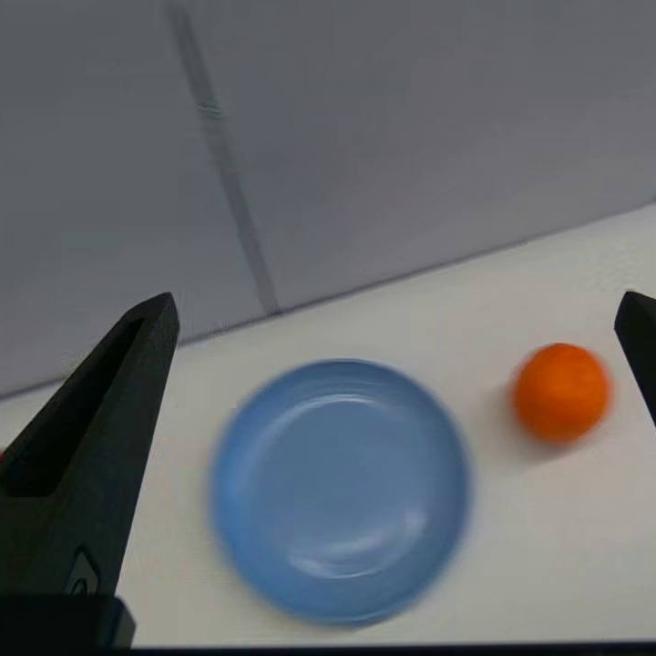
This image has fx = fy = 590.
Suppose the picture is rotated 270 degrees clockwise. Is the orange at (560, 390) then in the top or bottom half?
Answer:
Top.
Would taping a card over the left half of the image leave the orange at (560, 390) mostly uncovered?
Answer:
Yes.
